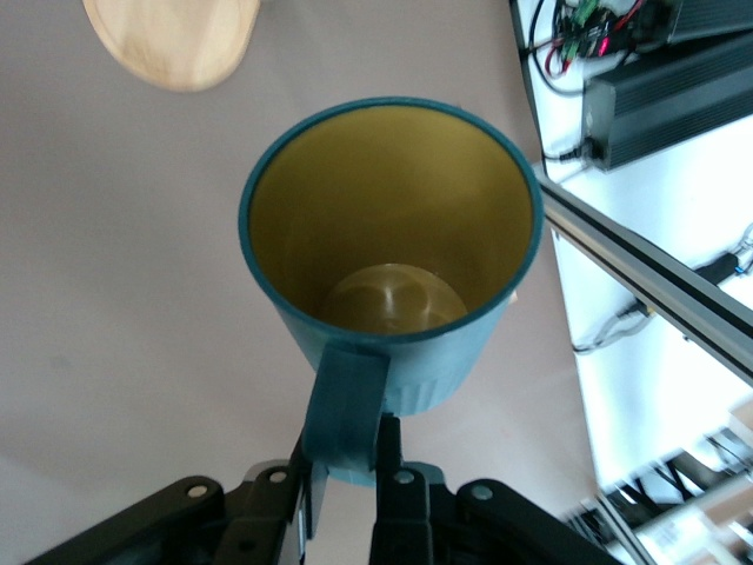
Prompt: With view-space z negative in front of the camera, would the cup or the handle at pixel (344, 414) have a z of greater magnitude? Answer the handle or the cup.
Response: the cup

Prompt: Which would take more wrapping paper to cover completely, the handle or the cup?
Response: the cup

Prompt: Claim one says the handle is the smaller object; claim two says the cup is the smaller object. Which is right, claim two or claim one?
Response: claim one

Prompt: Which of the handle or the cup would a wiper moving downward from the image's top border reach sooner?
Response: the cup

